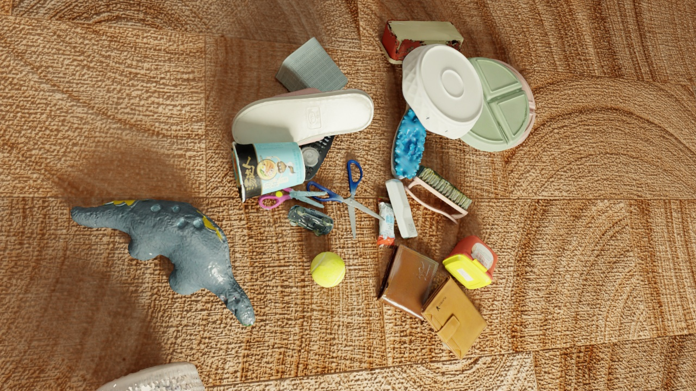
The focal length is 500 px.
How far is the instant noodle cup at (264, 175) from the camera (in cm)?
91.2
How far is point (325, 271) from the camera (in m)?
0.898
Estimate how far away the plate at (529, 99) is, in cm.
116.8
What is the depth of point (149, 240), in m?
0.803
